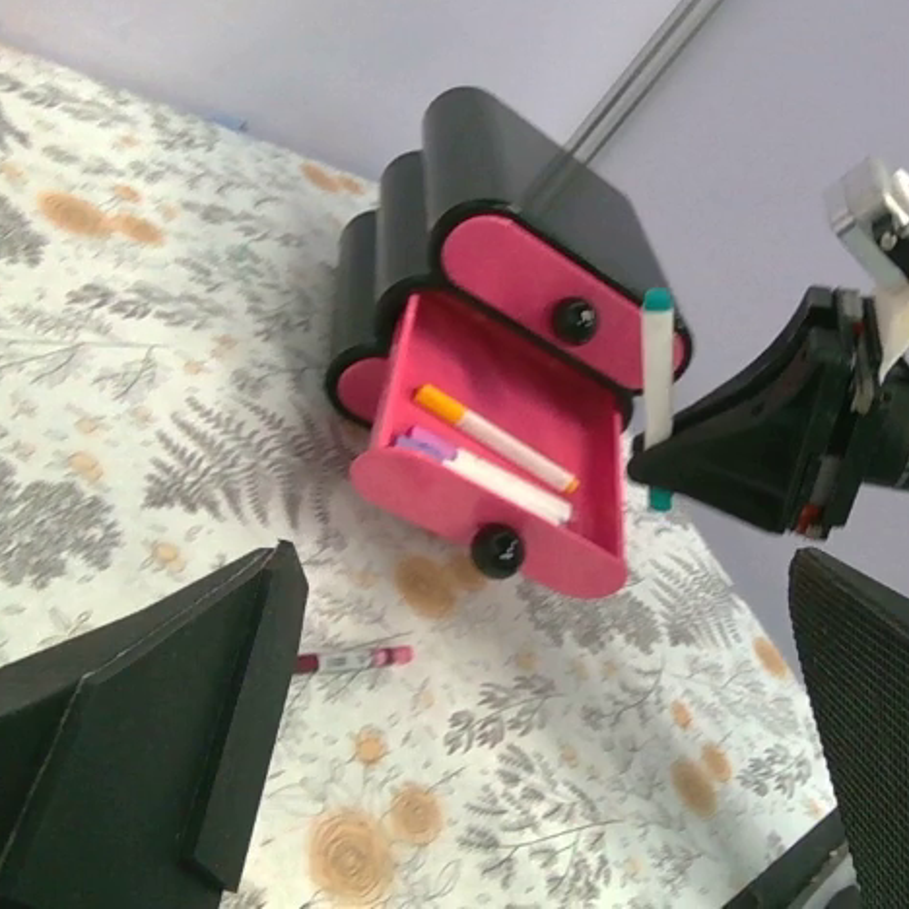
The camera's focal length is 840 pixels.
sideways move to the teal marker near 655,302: 0.047 m right.
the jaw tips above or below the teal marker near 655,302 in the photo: Below.
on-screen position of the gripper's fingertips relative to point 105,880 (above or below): Above.
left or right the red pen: Left.
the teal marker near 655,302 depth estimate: 0.370 m.
